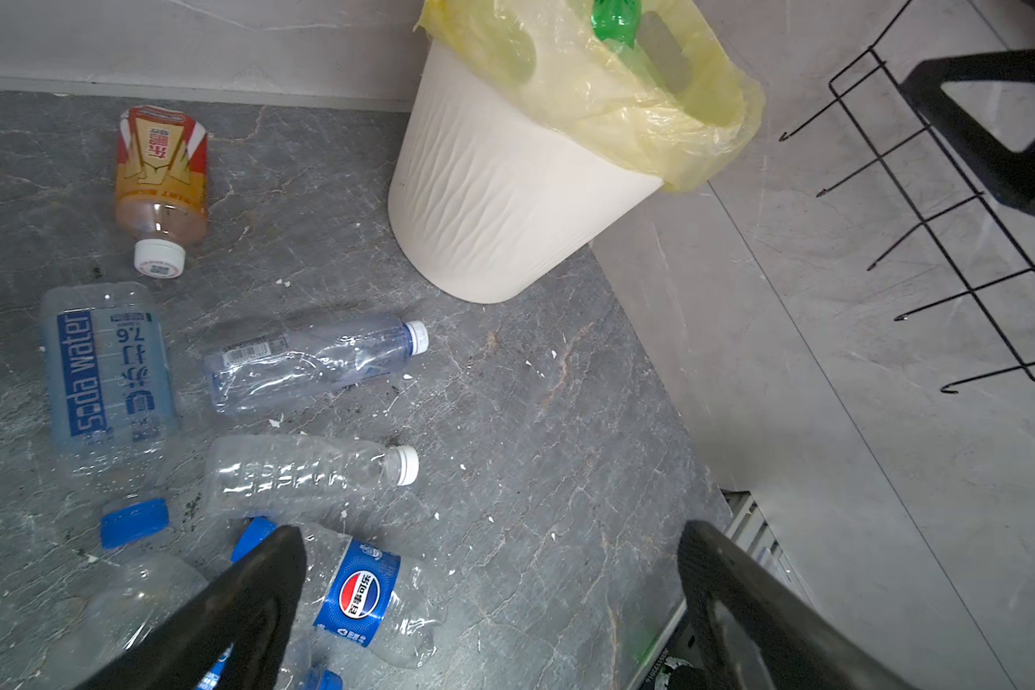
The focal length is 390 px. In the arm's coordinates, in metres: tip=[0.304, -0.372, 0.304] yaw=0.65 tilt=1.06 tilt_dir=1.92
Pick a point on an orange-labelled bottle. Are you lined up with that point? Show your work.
Orange-labelled bottle: at (158, 174)
Where the gripper would land, going straight down: (333, 561)
Gap right in the image ≈ -0.182 m
Gap up in the image ≈ 0.250 m
Image right, in the arm's axes = (cos(yaw), sin(yaw)) = (cos(0.65), sin(0.65)) = (0.796, 0.605)
Image up, in the arm's axes = (-sin(yaw), cos(yaw)) = (-0.605, 0.796)
Move = gap right × image right + gap up × image up = -0.182 × (0.796, 0.605) + 0.250 × (-0.605, 0.796) = (-0.296, 0.089) m
Goal = tip + move = (0.304, -0.372) + (-0.296, 0.089) = (0.008, -0.283) m
Length of the move = √((-0.296)² + 0.089²) = 0.309 m
Lined up (within 0.02 m)? 0.309 ≥ 0.02, so no
